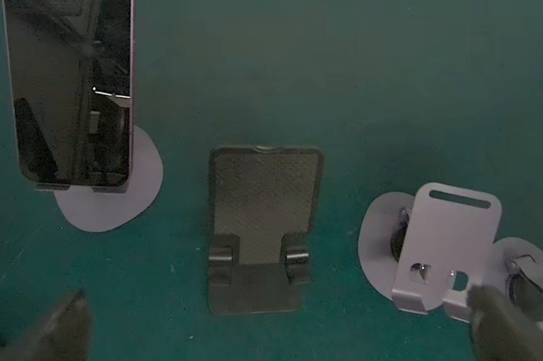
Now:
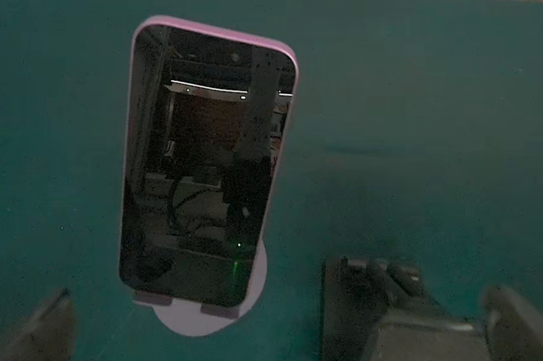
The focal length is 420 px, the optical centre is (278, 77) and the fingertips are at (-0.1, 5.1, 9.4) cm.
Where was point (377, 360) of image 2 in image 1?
[220, 188]
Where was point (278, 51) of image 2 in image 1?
out of view
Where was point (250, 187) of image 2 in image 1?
[108, 68]
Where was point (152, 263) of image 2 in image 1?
[47, 158]
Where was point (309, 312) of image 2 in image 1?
[199, 201]
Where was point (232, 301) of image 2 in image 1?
[117, 177]
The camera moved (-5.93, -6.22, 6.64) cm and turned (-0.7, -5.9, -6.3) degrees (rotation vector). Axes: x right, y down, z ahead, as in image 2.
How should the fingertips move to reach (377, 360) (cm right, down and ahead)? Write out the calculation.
Match in image 1: (220, 188)
Lens distortion: small
Without the rotation = (220, 188) rotated by (0.7, 5.9, 6.3) degrees = (252, 177)
Parallax in y = 177 - 360 = -183 px
Pixels from centre = 177 - 77 = 100 px
Depth = (focal length × move down - pixels from centre × move ahead) / parallax = (420 × (-6.22) - 100 × 6.64) / (-183) = (-2612.4 - 664) / (-183) = -3276.4 / (-183) = 17.9 cm
Right of the camera ≈ 4.3 cm
Down from the camera ≈ 11.3 cm
Offset = (right, down, depth) - fingertips = (4.3, 11.3, 17.9) - (-0.1, 5.1, 9.4) = (4.4, 6.2, 8.5) cm
Would closing now pinch that exact spot? no
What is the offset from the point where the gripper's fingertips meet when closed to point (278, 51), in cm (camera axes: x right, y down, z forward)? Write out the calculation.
Match in image 1: out of view, so can't triangulate
Estimated depth ≈ 17.2 cm
Right of the camera = (x - centre x) × depth / focal length = (278 - 278) × 17.2 / 420 = 0.0 cm
Down from the camera = (y - centre y) × depth / focal length = (51 - 77) × 17.2 / 420 = -1.1 cm
Offset = (right, down, depth) - fingertips = (0.0, -1.1, 17.2) - (-0.1, 5.1, 9.4) = (0.1, -6.2, 7.8) cm
Would closing now pinch that exact spot? no
